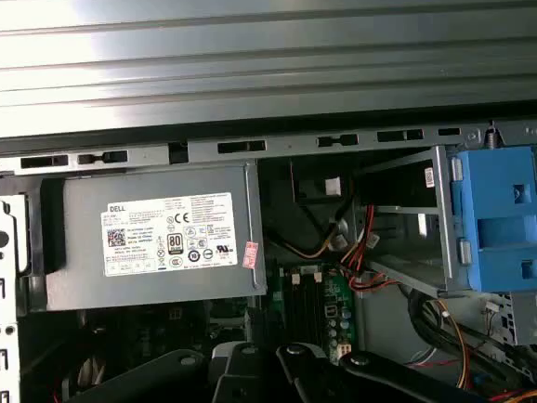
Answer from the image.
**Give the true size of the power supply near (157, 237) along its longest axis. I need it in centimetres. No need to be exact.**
11 centimetres

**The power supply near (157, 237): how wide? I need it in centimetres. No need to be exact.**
8 centimetres

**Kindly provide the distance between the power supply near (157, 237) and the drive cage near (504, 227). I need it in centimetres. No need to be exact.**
20 centimetres

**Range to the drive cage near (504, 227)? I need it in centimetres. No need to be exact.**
21 centimetres

